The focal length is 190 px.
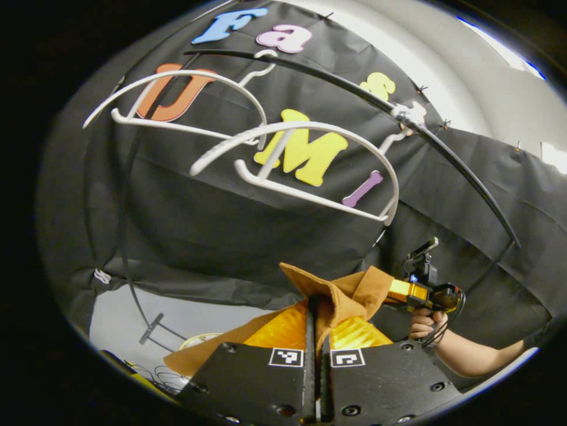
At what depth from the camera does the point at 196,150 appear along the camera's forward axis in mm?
589

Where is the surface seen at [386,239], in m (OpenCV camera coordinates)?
(0.605, 0.183, 0.988)

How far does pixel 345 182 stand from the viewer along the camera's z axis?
834 mm

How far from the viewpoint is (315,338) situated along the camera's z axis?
3.14 inches

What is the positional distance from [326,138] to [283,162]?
200 millimetres

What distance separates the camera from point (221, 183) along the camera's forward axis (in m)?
0.673

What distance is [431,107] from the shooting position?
0.671 meters

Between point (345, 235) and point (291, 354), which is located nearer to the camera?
point (291, 354)

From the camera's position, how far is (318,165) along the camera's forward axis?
738 mm

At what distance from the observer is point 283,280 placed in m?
1.112

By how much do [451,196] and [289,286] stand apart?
3.820 feet

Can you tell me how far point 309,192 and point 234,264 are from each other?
56.1 centimetres

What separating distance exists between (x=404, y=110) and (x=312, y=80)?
569 mm

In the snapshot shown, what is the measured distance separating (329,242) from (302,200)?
0.355 meters

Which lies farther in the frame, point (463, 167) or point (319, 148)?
point (319, 148)

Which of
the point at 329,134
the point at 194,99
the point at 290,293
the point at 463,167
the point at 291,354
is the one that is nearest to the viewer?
the point at 291,354

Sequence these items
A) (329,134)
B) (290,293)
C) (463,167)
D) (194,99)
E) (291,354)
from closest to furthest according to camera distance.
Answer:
(291,354) → (463,167) → (194,99) → (329,134) → (290,293)

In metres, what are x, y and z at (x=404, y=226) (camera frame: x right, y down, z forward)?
(0.661, 0.084, 0.886)

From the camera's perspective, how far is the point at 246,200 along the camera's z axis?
0.736 meters

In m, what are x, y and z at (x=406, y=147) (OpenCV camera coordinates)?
(0.633, -0.408, 0.788)

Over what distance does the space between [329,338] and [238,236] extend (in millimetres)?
788

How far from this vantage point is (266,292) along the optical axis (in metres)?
1.166
